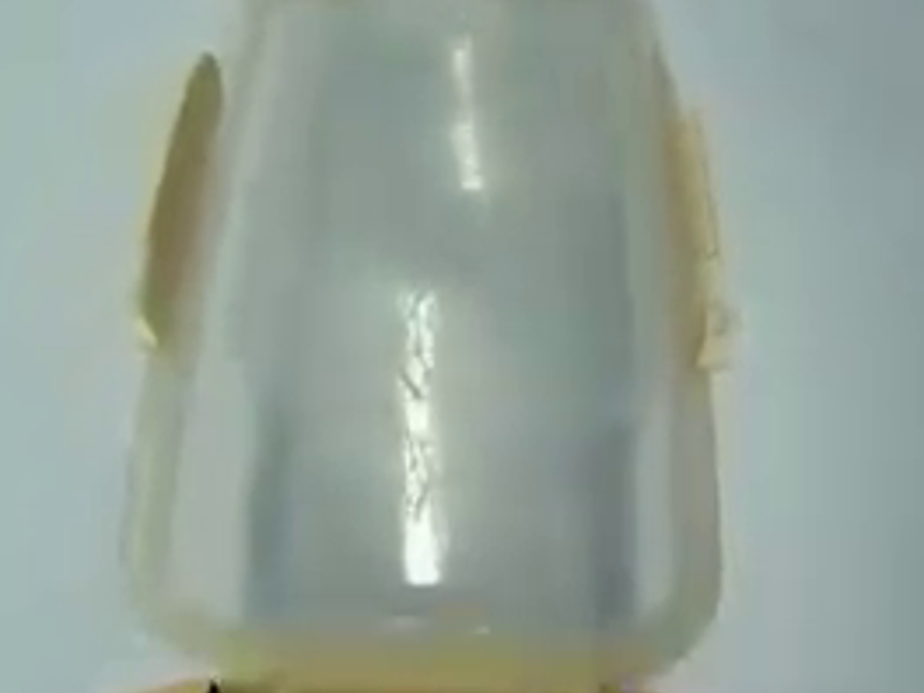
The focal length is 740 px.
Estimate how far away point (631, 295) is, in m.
0.205
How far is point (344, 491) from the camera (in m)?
0.187
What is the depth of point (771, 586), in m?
0.195
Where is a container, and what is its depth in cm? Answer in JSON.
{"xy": [428, 498], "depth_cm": 18.5}
